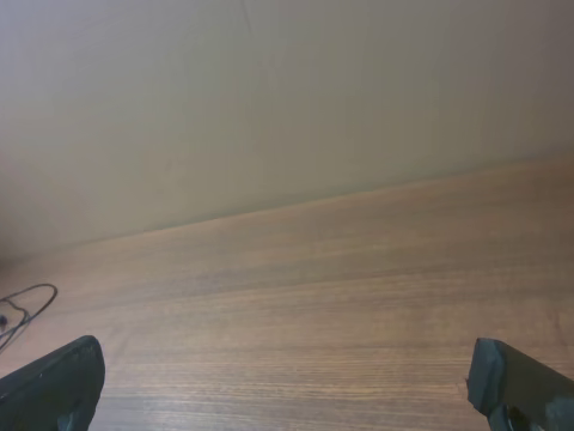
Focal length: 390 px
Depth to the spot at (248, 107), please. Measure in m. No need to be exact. 0.62m
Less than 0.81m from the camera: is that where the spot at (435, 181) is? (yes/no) yes
